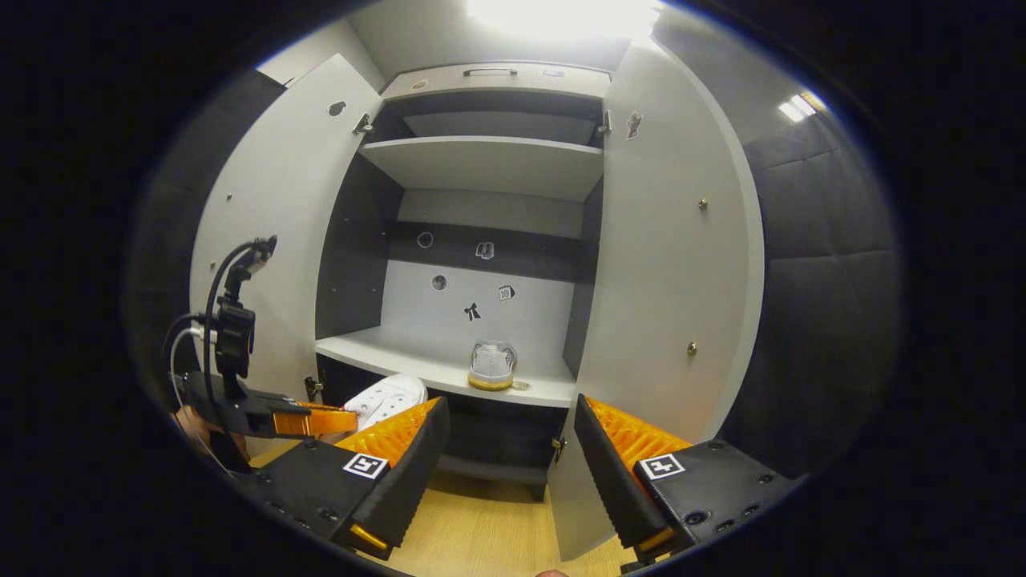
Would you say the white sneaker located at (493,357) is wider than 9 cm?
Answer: No.
